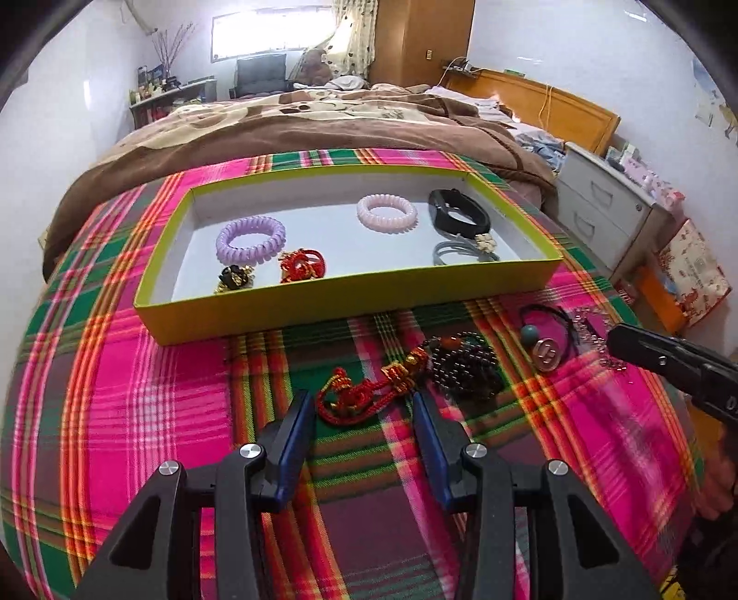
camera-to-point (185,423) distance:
11.1 centimetres
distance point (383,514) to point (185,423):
9.9 centimetres
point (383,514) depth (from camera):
9.7 centimetres
